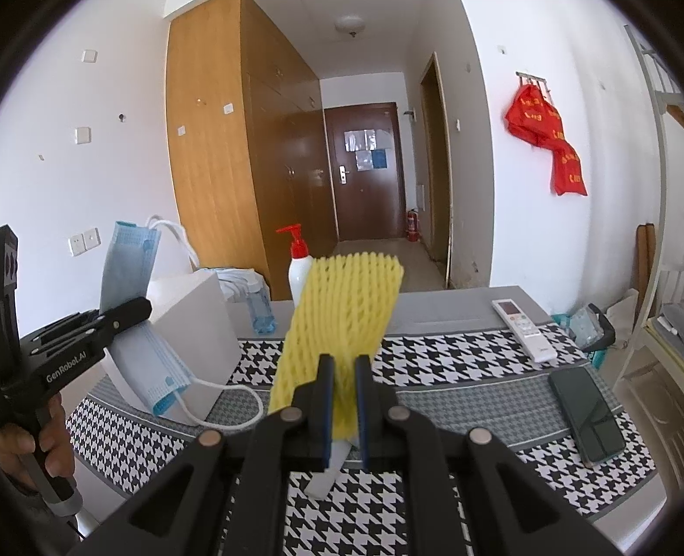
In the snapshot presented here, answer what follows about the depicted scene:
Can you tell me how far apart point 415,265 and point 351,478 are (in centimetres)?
274.4

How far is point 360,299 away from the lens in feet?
0.492

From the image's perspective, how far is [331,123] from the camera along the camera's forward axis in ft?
11.096

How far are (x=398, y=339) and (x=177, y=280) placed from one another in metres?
0.384

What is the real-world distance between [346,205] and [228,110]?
2.717 metres

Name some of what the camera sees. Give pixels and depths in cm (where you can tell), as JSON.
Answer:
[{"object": "houndstooth cloth", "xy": [452, 371], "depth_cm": 34.1}, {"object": "remote", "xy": [524, 323], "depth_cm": 38.0}, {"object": "dark phone", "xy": [589, 413]}, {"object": "yellow foam net sleeve", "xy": [343, 319]}]

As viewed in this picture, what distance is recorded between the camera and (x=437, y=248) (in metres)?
2.781

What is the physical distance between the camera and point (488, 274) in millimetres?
1318

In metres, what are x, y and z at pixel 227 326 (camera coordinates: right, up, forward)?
(-0.183, -0.075, 0.392)

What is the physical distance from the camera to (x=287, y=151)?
76.12 inches

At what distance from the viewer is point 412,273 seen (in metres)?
2.612

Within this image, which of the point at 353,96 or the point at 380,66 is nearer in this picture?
the point at 380,66

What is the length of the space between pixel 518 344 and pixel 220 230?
5.229ft

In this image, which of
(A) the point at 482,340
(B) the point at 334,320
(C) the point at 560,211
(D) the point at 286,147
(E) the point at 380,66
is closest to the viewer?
(B) the point at 334,320

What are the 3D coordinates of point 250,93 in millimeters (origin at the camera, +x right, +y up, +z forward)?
(-545, 1118, 1253)

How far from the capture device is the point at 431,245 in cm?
288.4

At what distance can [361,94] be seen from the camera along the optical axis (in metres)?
3.171

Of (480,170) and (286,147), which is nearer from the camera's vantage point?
(480,170)
